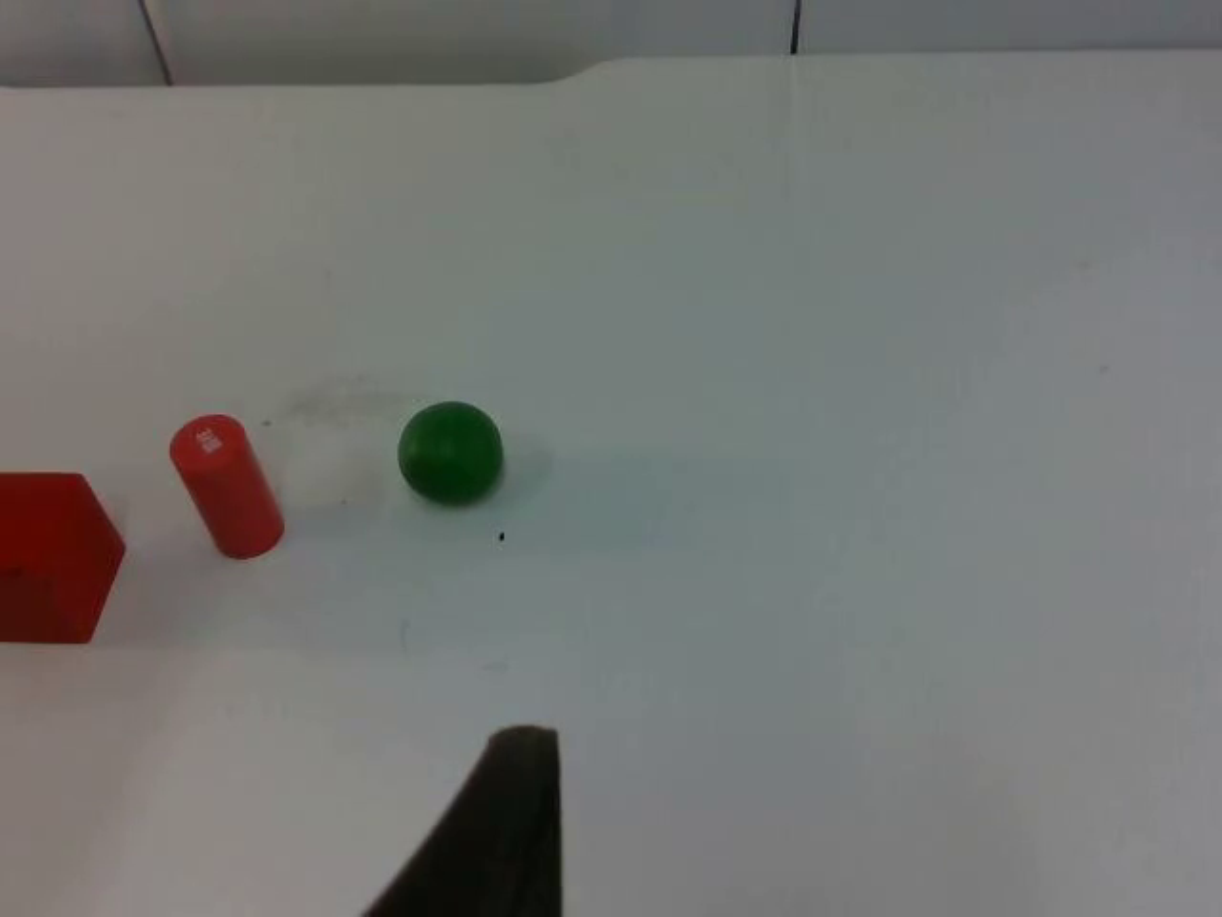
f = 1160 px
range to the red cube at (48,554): 428 mm
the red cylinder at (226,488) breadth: 28 mm
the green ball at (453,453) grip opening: 43 mm
